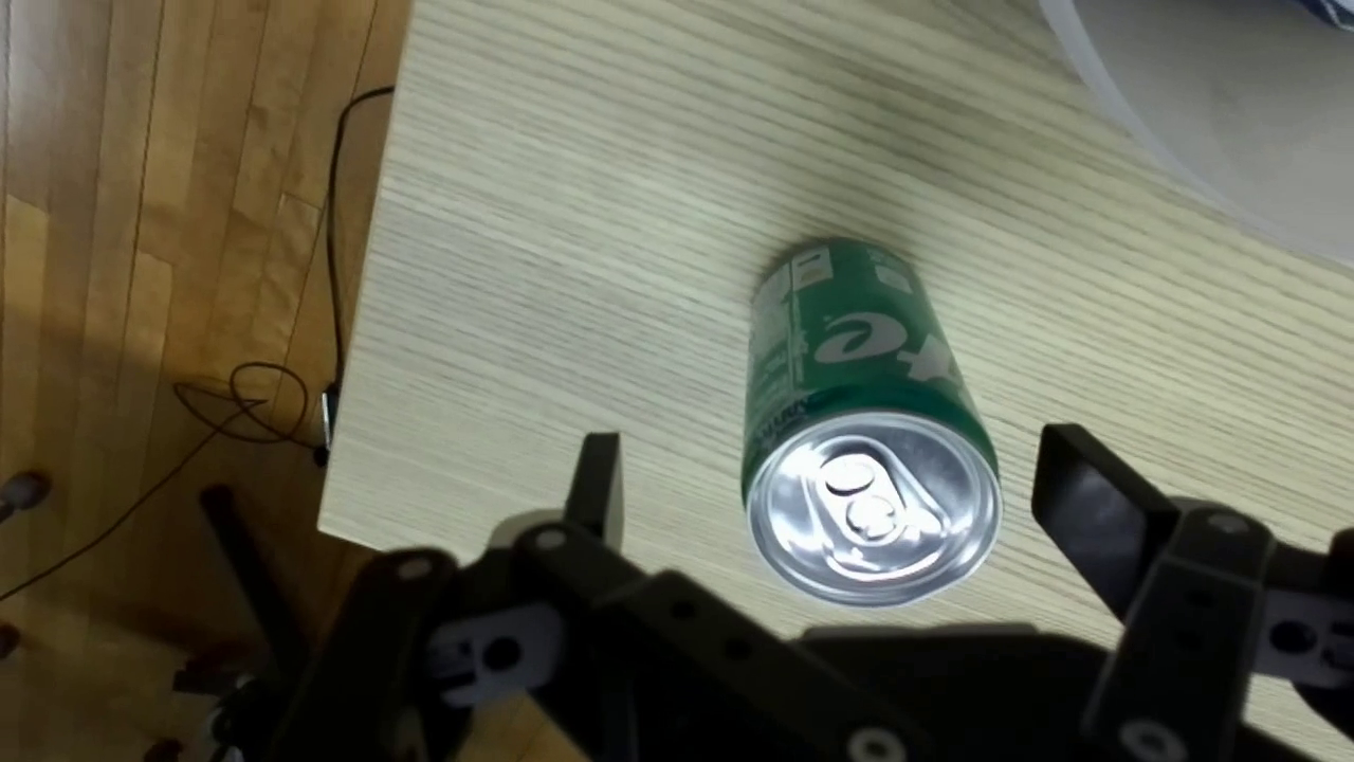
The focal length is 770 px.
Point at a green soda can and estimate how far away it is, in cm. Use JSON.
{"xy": [872, 490], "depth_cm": 16.3}
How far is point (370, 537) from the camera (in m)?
0.324
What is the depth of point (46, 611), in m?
1.476
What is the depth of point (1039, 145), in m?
0.226
